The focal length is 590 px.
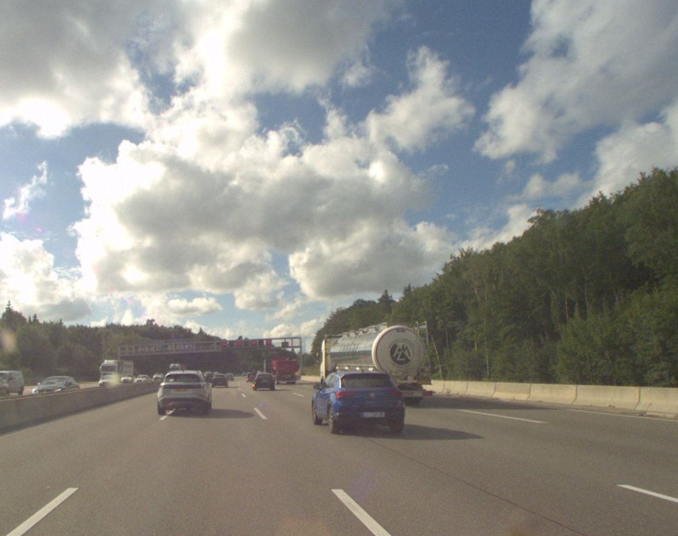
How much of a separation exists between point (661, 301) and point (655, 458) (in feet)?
133

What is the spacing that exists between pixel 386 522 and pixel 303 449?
5.75 metres

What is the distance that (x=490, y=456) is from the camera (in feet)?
34.6

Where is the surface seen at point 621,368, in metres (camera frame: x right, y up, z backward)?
(20.60, -7.92, -49.83)

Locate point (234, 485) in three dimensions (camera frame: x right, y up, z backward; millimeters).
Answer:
(-1407, -2874, -7524)

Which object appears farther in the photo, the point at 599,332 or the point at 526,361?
the point at 526,361

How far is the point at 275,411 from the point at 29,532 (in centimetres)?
1737

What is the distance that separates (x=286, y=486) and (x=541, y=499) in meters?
3.00

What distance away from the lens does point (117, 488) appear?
7.04 m

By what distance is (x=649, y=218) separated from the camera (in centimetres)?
5713

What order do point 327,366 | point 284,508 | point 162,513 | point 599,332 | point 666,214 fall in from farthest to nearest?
1. point 666,214
2. point 599,332
3. point 327,366
4. point 284,508
5. point 162,513

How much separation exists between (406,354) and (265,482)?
57.6 feet

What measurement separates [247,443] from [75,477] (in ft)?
16.1

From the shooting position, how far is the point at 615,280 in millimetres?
62121

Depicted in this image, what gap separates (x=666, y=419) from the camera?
18.5m

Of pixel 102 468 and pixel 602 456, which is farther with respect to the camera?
pixel 602 456

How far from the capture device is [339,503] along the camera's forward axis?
21.8ft

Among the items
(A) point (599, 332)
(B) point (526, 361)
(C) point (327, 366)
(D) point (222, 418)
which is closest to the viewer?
(D) point (222, 418)

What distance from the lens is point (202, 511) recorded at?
603 cm

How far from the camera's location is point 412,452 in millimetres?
11092

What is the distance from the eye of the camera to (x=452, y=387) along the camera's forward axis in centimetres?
3786

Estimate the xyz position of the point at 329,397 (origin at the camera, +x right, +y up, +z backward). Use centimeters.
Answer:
(-31, -321, -1480)

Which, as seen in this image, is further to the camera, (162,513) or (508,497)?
(508,497)
